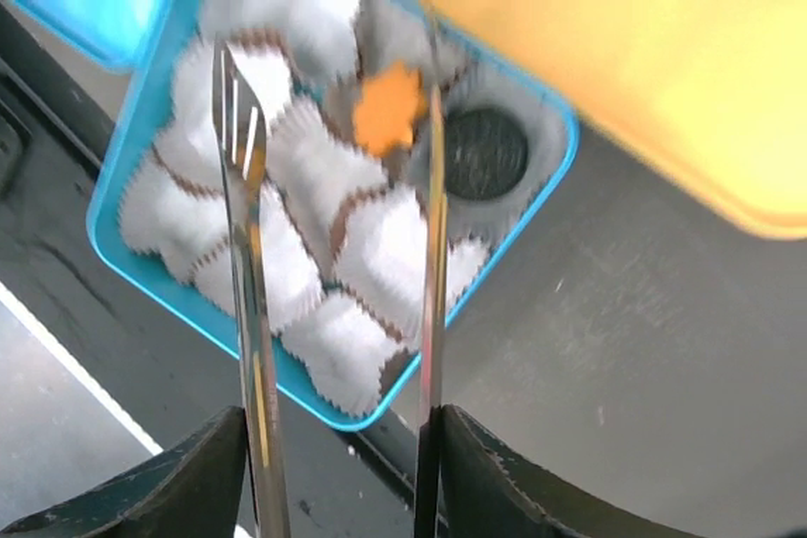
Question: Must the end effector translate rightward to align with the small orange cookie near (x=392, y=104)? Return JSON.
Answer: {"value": true}

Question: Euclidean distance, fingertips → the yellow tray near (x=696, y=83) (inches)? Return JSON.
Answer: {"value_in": 8.7}

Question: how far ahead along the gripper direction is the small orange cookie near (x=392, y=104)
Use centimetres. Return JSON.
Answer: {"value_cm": 17.1}

